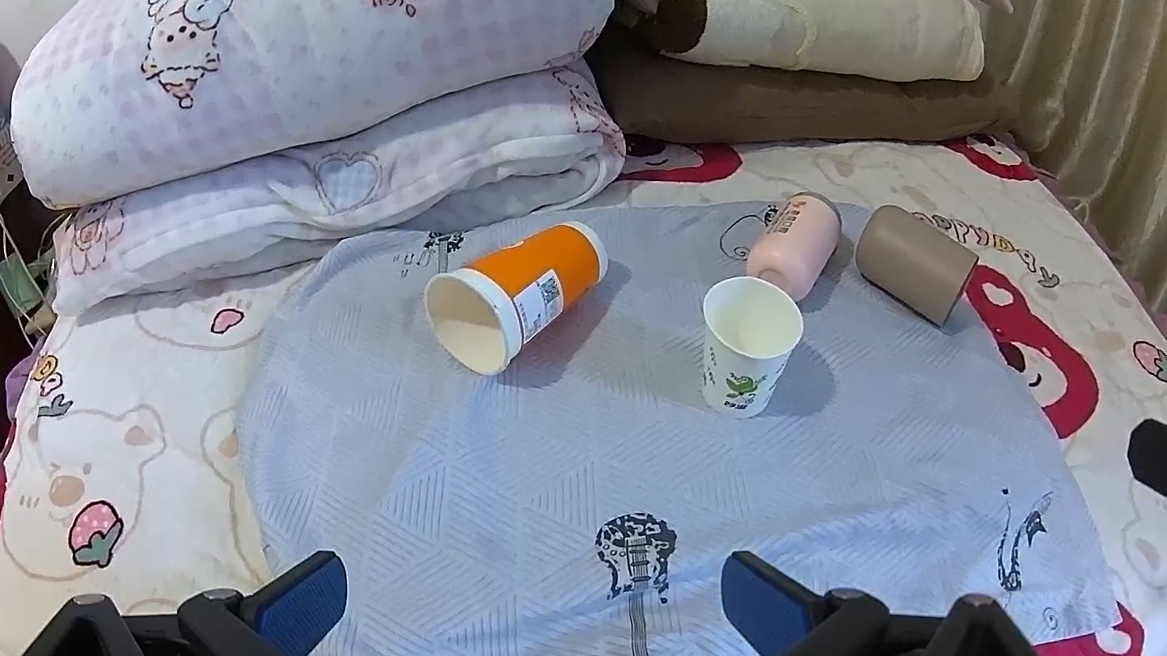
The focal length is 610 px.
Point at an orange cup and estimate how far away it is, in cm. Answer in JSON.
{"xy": [486, 310], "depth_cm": 42.2}
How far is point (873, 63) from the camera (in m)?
0.568
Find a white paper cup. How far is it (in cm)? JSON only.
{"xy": [751, 317], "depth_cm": 37.3}
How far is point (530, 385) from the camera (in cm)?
45.1
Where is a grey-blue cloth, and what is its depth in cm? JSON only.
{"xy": [535, 529], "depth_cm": 37.9}
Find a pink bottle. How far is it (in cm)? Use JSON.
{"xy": [801, 236], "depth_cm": 44.6}
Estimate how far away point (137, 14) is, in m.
0.384
